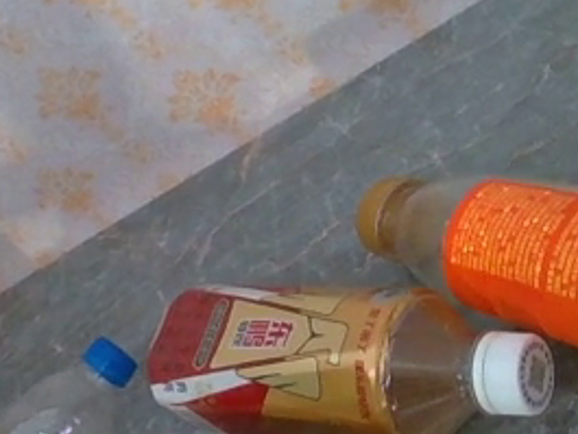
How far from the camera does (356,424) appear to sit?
340 millimetres

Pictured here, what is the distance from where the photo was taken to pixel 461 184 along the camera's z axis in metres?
0.373

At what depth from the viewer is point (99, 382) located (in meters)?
0.479

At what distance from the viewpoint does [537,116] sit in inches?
17.51

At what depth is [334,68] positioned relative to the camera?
1.888 ft

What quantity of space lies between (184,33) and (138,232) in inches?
5.96

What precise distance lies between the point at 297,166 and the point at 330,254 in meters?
0.087

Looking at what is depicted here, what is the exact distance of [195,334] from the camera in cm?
39.9

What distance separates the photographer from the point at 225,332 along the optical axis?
1.268 feet

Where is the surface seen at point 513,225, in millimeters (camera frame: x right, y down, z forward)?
(81, 4, 331)

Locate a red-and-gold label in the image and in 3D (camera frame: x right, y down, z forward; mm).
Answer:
[315,369], at (10, 61, 345)

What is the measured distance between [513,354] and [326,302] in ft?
0.265

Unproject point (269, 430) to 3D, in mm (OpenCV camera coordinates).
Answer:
(-9, 95, 379)

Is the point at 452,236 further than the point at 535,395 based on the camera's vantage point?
Yes

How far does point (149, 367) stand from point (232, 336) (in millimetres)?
54

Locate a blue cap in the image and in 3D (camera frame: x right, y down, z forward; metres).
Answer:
(110,363), at (-0.102, 0.083, 0.476)

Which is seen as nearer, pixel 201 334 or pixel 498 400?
pixel 498 400

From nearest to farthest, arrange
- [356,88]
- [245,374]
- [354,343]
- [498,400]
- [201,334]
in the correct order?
[498,400] < [354,343] < [245,374] < [201,334] < [356,88]

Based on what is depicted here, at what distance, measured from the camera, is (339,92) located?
0.567m
